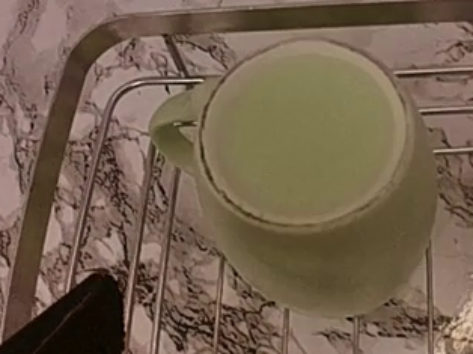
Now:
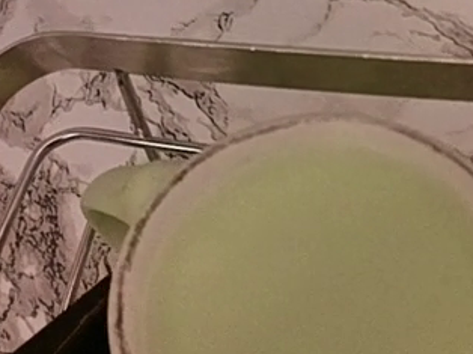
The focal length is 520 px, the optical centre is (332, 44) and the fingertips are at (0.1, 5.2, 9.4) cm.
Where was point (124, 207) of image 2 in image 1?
[190, 109]
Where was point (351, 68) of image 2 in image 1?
[327, 12]
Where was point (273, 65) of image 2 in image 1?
[267, 16]
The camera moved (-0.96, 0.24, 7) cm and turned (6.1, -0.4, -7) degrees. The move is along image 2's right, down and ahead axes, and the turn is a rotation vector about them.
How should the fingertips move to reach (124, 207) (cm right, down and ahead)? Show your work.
In image 1: (190, 109)
Lens distortion: too large to triangulate
Estimated depth ≈ 10.1 cm
Right of the camera ≈ -4.4 cm
Down from the camera ≈ 3.5 cm
From the fingertips = (right, down, depth) − fingertips = (-4.4, 3.5, 10.1) − (0.1, 5.2, 9.4) = (-4.5, -1.7, 0.7) cm
Would the fingertips close on that exact spot? maybe
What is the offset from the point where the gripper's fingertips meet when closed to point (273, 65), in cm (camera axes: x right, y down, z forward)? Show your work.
In image 1: (267, 16)
Lens distortion: small
With the camera's turn undone = (267, 16) rotated by (-6.1, 0.4, 7) degrees = (271, 64)
Shift in x = 271 − 273 = -2 px, too small to triangulate
Estimated depth ≈ 11.1 cm
Right of the camera = (x − centre x) × depth / focal length = (273 − 332) × 11.1 / 520 = -1.3 cm
Down from the camera = (y − centre y) × depth / focal length = (65 − 44) × 11.1 / 520 = 0.4 cm
From the fingertips = (right, down, depth) − fingertips = (-1.3, 0.4, 11.1) − (0.1, 5.2, 9.4) = (-1.4, -4.8, 1.7) cm
Would the fingertips close on that exact spot? no
